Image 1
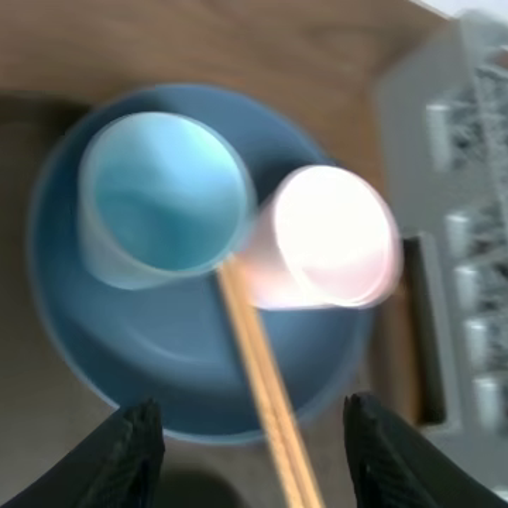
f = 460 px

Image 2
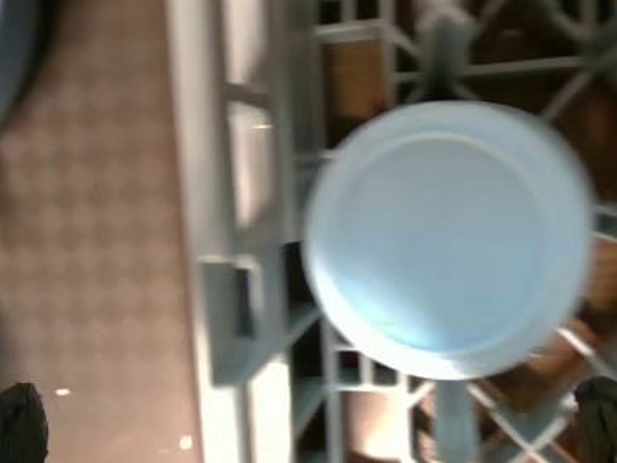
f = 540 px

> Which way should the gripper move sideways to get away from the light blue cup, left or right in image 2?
Left.
